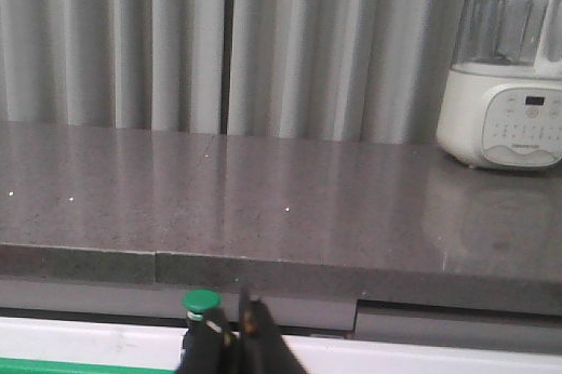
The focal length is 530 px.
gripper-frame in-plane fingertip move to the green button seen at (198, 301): left: 3.4 centimetres, down: 20.7 centimetres
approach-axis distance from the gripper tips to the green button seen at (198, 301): 36.2 centimetres
